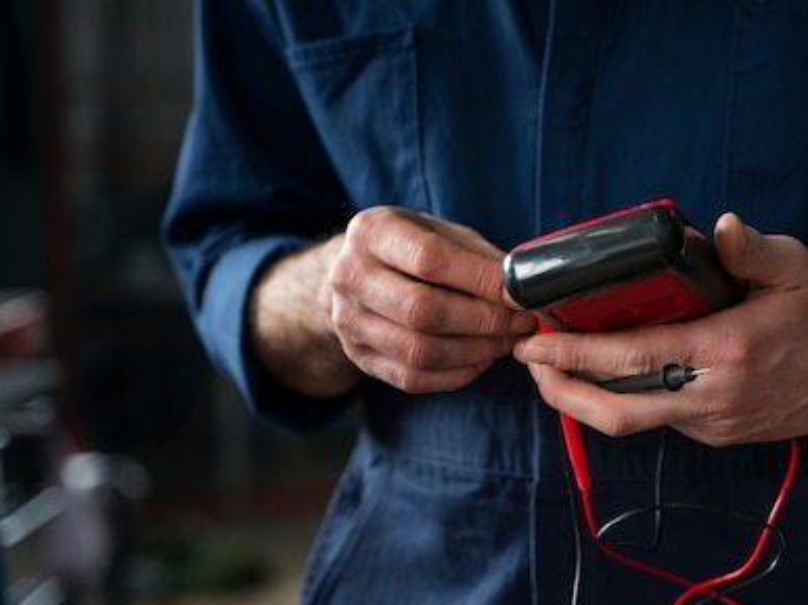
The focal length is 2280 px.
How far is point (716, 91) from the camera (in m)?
1.330
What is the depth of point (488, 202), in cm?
137.2
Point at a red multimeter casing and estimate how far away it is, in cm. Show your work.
Position in the image: (620, 273)
Edge pixels: (505, 277), (737, 281)
Size in pixels = √((737 − 505)² + (281 − 277)²) = 232 px
Real size ≈ 11.5 cm
Distance from the camera = focal length × real size / size in pixels = 2280 × 11.5 / 232 = 113.0 cm
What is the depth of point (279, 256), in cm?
146.2
